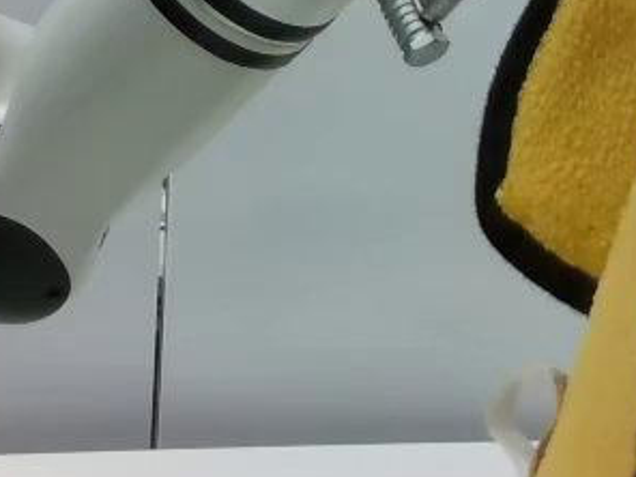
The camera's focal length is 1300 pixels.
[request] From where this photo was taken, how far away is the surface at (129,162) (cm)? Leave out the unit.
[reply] 38.0
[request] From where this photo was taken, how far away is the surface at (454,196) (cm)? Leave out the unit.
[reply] 79.8
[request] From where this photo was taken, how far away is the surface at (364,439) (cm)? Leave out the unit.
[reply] 81.9
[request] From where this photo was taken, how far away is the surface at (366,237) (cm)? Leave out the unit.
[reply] 79.1
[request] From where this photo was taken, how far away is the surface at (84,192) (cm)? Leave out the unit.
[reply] 38.9
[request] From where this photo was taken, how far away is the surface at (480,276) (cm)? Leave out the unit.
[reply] 81.3
